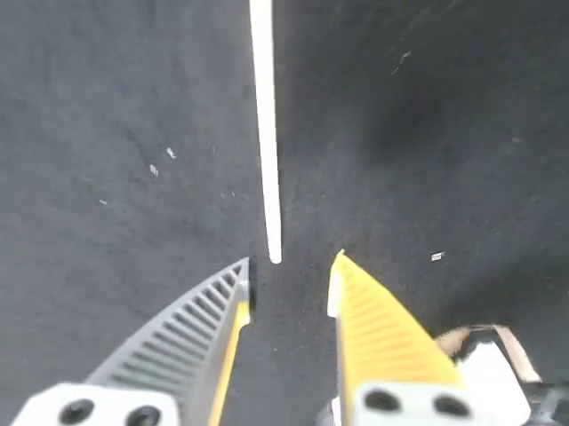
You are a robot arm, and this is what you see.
From this vantage point, how far off is the point at 485,199 in m? Answer in JSON.
Answer:
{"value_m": 0.173}
What is the distance between the camera and the point at 297,130 in m? Answer in JSON.
Answer:
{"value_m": 0.146}
How much more remote from the camera is the point at 359,183 than the point at 341,74 in m? Answer in JSON.
Answer:
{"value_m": 0.025}
